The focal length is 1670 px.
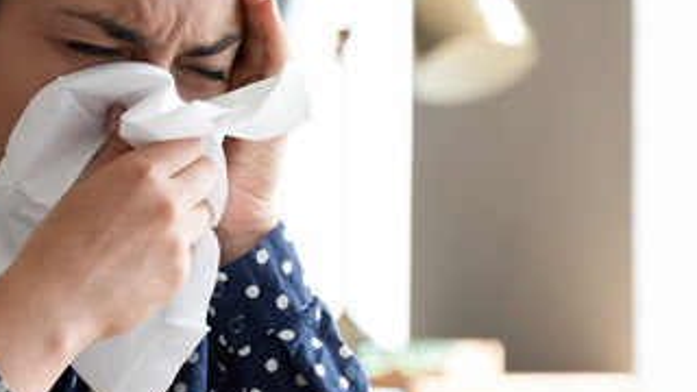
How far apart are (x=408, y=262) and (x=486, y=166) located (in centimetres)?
32

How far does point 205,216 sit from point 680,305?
5.60 ft

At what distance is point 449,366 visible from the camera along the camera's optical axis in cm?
268

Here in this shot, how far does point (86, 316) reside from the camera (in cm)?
94

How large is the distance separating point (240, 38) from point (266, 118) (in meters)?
0.10

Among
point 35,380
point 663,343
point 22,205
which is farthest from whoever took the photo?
point 663,343

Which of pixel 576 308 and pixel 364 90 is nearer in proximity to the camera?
pixel 576 308

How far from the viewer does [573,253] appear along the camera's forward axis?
2.96 meters

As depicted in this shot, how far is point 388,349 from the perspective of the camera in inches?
108

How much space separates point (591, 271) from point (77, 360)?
6.27ft

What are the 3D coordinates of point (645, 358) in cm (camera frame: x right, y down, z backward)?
(46, 26, -268)

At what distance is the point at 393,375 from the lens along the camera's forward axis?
2.57m

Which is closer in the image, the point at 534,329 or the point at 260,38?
the point at 260,38

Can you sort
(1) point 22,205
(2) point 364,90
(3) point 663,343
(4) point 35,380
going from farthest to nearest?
(2) point 364,90 > (3) point 663,343 > (1) point 22,205 > (4) point 35,380

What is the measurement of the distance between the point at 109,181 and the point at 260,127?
159 mm

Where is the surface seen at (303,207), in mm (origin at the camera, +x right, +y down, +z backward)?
(-87, 23, -3253)

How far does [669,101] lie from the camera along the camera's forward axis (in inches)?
108

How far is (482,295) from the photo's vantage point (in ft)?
10.4

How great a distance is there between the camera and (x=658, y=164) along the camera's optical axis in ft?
9.01

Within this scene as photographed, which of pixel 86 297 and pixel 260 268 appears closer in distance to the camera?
pixel 86 297

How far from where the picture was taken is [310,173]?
10.8 ft

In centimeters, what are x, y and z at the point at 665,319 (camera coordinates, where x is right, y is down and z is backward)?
(49, 19, -268)

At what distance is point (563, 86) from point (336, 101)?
403 mm
